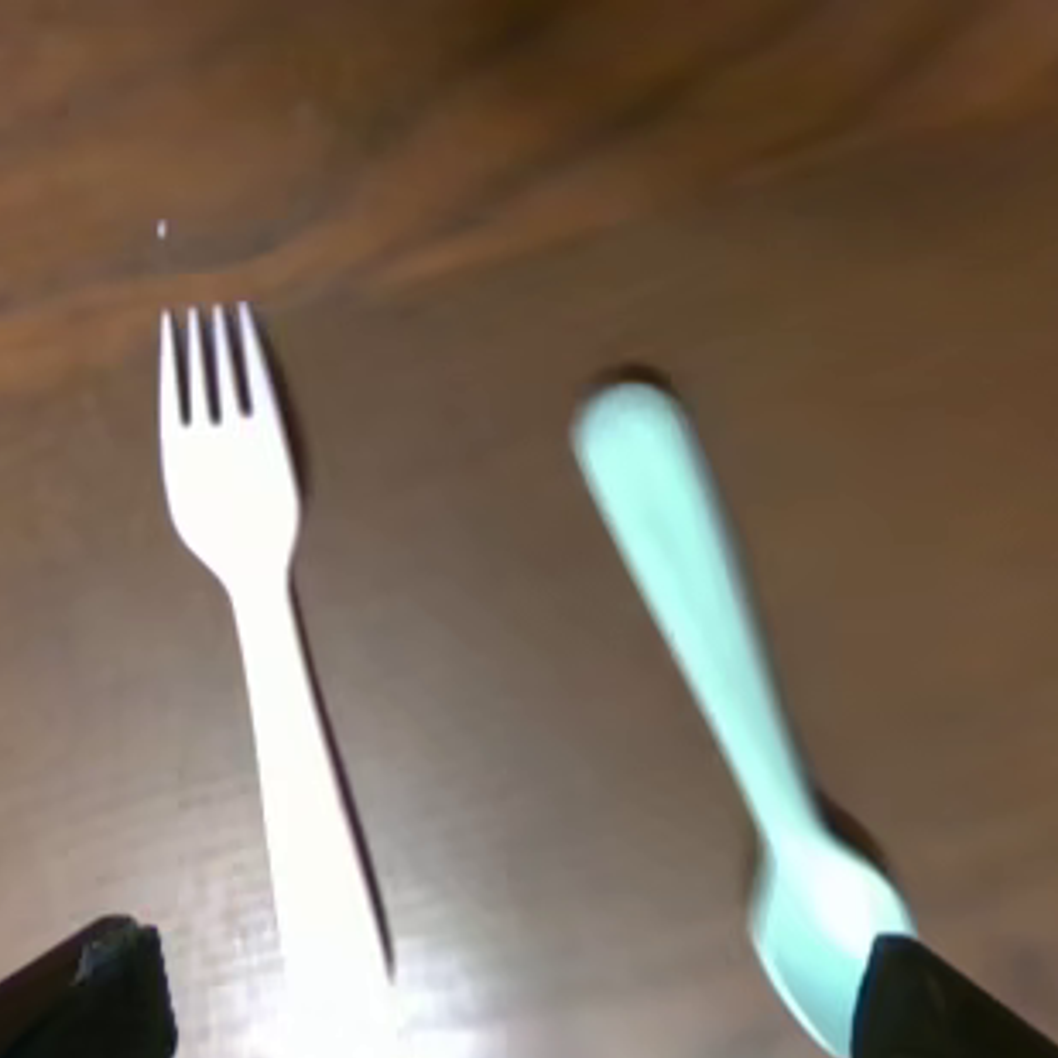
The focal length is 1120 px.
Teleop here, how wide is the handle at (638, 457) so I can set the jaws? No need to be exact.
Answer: 2 cm
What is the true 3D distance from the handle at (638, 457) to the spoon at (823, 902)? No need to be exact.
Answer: 11 cm
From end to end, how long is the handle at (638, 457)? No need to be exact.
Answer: 10 cm
